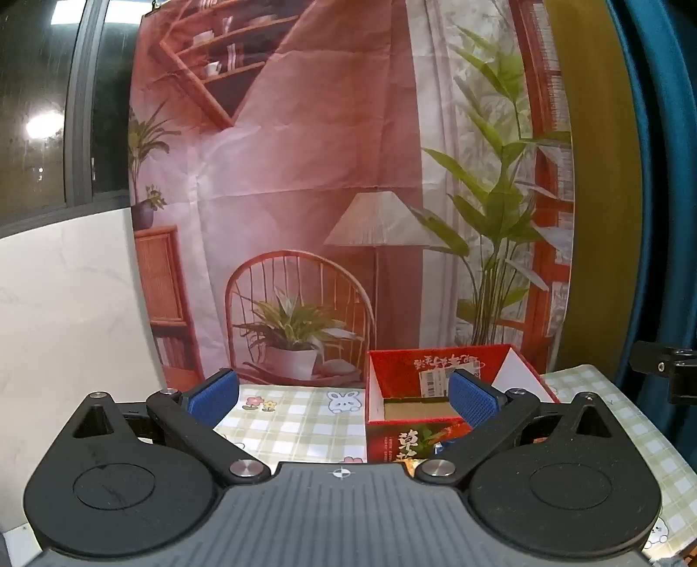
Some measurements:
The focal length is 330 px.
I'd like to know the distance between the surface at (434, 375) and the surface at (74, 399).
(a) 110.5 centimetres (b) 184.7 centimetres
Answer:
a
camera to the surface at (176, 224) longer than camera to the surface at (434, 375)?
(a) Yes (b) No
Answer:
a
Is it the surface at (349, 544) or the surface at (75, 362) that's closer to the camera?
(a) the surface at (75, 362) (b) the surface at (349, 544)
Answer:
b
Estimate depth: the surface at (74, 399).
(a) 76.7 centimetres (b) 127.0 centimetres
Answer:
a
What's the depth to the surface at (356, 322)?
(a) 282.4 centimetres (b) 146.8 centimetres (c) 76.3 centimetres
Answer:
c
Estimate depth: the surface at (210, 539).
(a) 3.9 centimetres (b) 6.4 centimetres (c) 1.5 centimetres (d) 2.4 centimetres
Answer:
a
